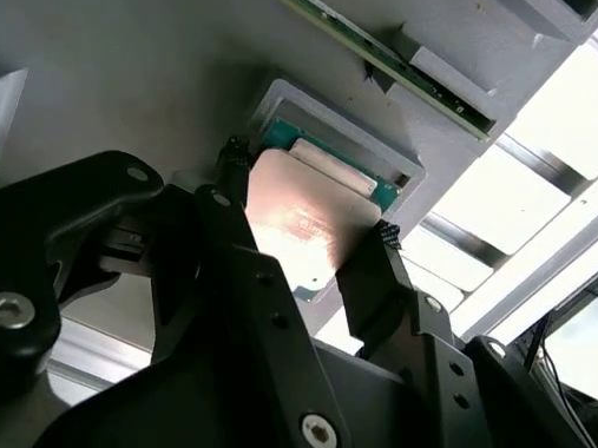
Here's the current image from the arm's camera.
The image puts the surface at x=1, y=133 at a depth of 151 millimetres.
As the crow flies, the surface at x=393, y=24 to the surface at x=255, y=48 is 41 millimetres.
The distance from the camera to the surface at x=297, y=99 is 140 millimetres.
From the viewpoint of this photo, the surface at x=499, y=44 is 145 millimetres away.
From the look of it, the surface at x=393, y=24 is 140 millimetres from the camera.
